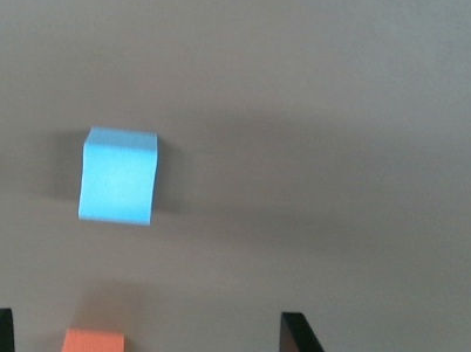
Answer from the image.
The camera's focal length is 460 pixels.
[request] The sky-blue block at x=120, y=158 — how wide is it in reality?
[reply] Roughly 5.7 centimeters.
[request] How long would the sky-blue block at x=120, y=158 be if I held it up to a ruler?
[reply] It's 8.2 centimeters long.
